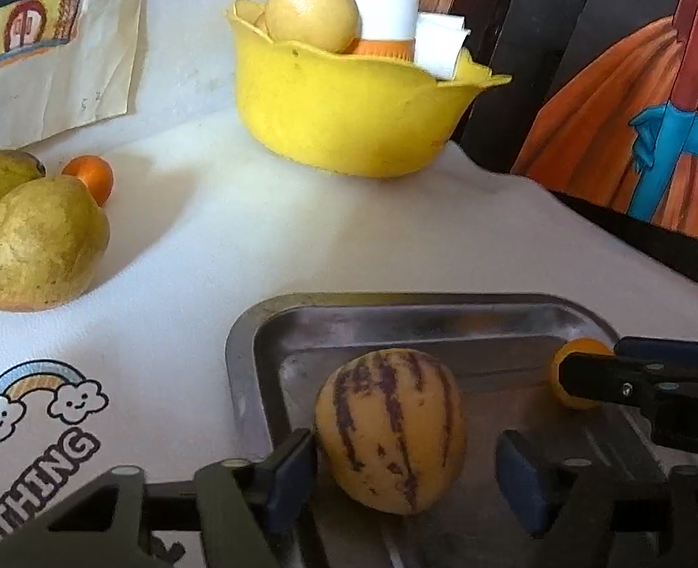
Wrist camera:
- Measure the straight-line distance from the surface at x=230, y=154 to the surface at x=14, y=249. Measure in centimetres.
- 20.6 cm.
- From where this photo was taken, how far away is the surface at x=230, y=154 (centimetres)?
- 34.9 cm.
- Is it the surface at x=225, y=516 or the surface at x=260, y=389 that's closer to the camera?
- The surface at x=225, y=516.
